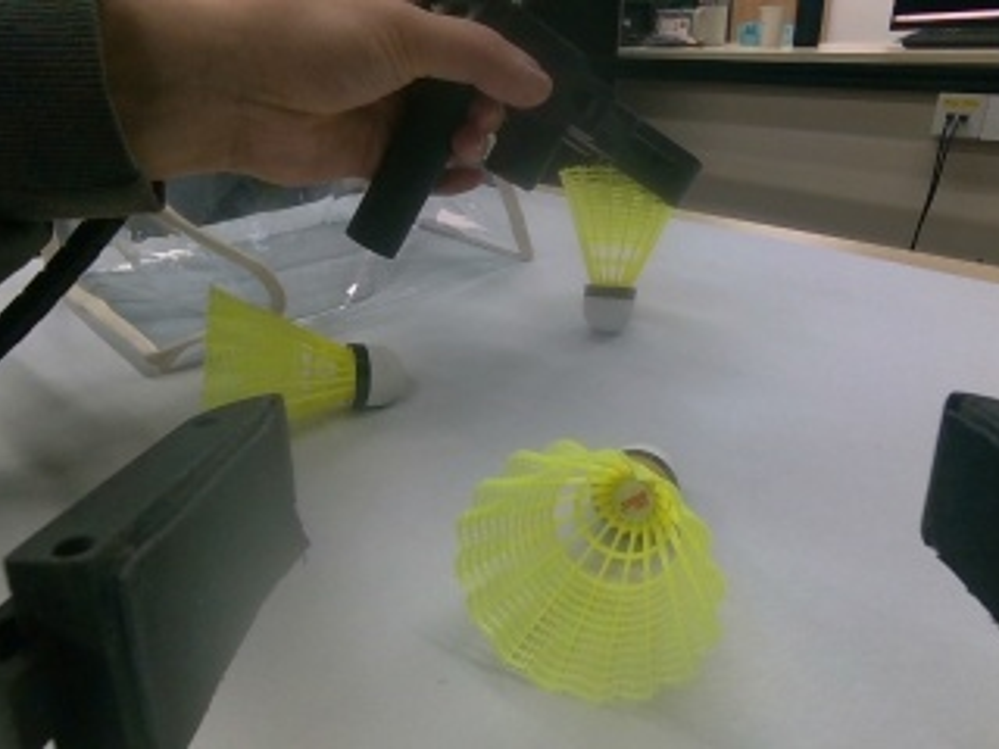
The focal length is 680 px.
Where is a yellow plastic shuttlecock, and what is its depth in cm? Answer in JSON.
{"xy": [588, 572], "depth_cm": 19.1}
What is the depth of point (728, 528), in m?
0.217
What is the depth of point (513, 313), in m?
0.380
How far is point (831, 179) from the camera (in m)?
1.632
